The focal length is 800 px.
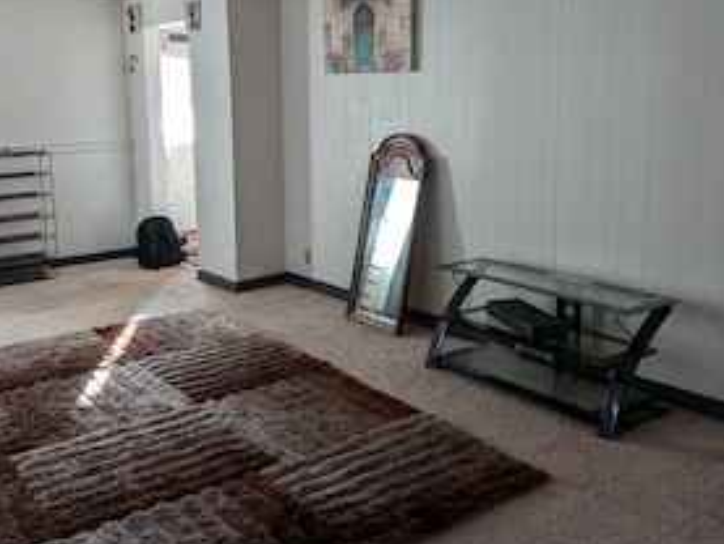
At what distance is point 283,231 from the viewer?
5.88 m

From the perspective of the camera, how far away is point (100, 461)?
317 cm

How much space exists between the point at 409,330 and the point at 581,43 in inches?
77.4

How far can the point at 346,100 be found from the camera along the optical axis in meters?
5.17

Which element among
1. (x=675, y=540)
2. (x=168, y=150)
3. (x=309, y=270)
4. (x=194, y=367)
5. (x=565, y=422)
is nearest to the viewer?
(x=675, y=540)

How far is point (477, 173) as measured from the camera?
174 inches

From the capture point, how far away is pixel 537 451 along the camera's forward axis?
3272mm

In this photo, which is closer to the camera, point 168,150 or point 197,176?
point 197,176

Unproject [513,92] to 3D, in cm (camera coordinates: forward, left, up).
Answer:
(409, -79, 93)

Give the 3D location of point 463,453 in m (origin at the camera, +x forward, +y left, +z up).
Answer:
(3.21, -0.40, -0.70)

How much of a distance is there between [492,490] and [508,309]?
1.13m

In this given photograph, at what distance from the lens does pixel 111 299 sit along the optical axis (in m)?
5.61

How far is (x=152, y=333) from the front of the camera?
4.77m

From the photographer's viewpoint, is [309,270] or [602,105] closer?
[602,105]

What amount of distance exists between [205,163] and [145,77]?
3.97 feet

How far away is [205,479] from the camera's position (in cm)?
303

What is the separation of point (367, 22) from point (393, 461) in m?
2.82

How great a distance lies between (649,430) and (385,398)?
3.79 ft

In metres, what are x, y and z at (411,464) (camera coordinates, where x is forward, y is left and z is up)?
(3.12, -0.19, -0.72)

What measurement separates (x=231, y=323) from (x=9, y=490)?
2.14 metres

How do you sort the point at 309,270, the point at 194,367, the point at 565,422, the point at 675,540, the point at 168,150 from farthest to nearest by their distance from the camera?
the point at 168,150, the point at 309,270, the point at 194,367, the point at 565,422, the point at 675,540

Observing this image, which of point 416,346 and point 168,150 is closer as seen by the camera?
point 416,346

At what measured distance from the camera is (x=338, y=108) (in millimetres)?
5251
